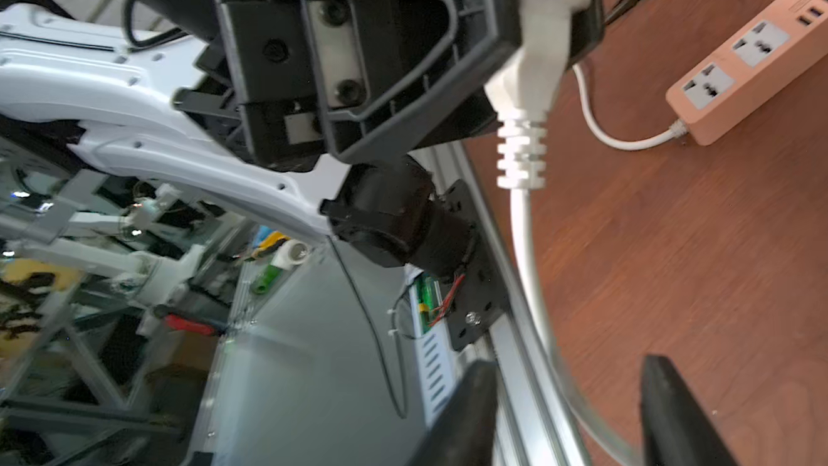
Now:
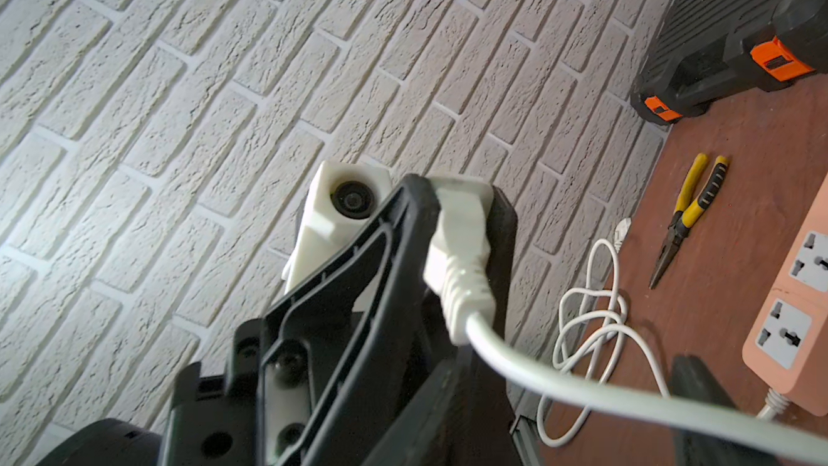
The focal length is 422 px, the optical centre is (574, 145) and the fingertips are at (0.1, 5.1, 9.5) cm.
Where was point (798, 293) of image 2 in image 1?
[731, 62]
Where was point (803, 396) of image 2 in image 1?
[700, 129]
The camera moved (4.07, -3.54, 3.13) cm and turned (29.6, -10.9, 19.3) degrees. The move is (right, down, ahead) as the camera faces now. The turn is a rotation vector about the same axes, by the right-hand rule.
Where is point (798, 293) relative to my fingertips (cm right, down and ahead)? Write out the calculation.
Match in image 1: (731, 62)
Lens distortion: small, but non-square pixels can throw off triangulation
Depth ≈ 27.8 cm
Right of the camera ≈ 14.8 cm
Down from the camera ≈ 9.1 cm
From the fingertips = (right, down, depth) − fingertips = (14.8, 9.1, 27.8) − (0.1, 5.1, 9.5) = (14.7, 4.0, 18.3) cm
Between the fingers? no
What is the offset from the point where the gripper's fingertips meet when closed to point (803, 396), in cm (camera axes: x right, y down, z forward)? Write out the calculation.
Match in image 1: (700, 129)
Lens distortion: small, but non-square pixels can throw off triangulation
Depth ≈ 25.1 cm
Right of the camera ≈ 13.7 cm
Down from the camera ≈ 13.9 cm
From the fingertips = (right, down, depth) − fingertips = (13.7, 13.9, 25.1) − (0.1, 5.1, 9.5) = (13.6, 8.8, 15.6) cm
Between the fingers? no
